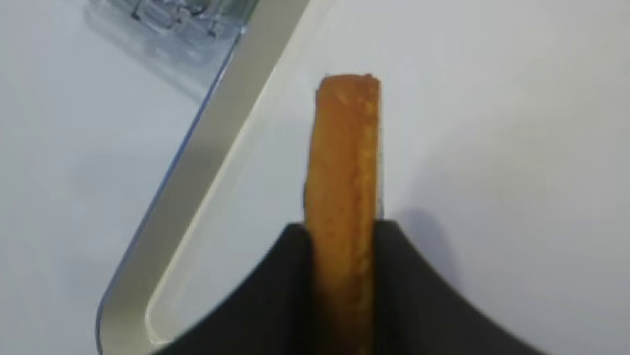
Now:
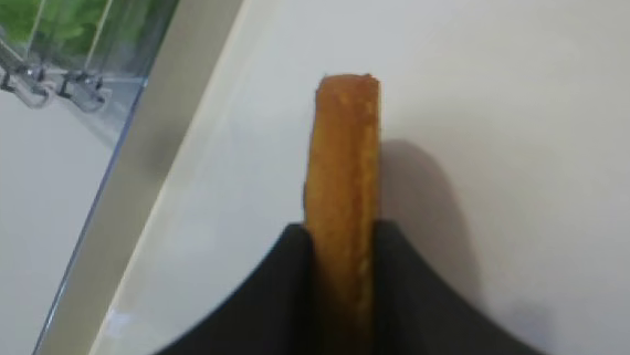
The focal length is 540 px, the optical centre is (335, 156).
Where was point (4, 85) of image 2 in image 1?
[134, 14]
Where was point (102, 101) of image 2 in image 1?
[214, 36]
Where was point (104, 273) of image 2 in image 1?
[185, 206]
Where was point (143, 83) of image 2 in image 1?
[241, 29]
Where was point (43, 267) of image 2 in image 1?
[103, 211]
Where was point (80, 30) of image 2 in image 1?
out of view
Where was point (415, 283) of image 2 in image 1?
on the gripper
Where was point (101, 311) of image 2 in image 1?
[175, 244]
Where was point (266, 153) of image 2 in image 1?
hidden
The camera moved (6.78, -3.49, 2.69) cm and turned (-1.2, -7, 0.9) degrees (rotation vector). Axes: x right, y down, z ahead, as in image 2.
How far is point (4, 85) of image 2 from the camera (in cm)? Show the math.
In image 1: (134, 14)
Lens distortion: small
Corrected for the turn = (134, 14) rotated by (1.2, 7, -0.9) degrees = (203, 10)
Shift in x = 203 - 4 = 199 px
Pixels from centre = 203 - 335 = -132 px
Depth = (focal length * move right - pixels from centre * move ahead) / shift = (540 * 6.78 - (-132) * 2.69) / 199 = (3661.2 - (-355.08)) / 199 = 4016.28 / 199 = 20.2 cm
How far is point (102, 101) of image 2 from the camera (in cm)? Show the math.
In image 1: (214, 36)
Lens distortion: small
Corrected for the turn = (214, 36) rotated by (1.2, 7, -0.9) degrees = (279, 28)
Shift in x = 279 - 102 = 177 px
Pixels from centre = 279 - 335 = -56 px
Depth = (focal length * move right - pixels from centre * move ahead) / shift = (540 * 6.78 - (-56) * 2.69) / 177 = (3661.2 - (-150.64)) / 177 = 3811.84 / 177 = 21.5 cm
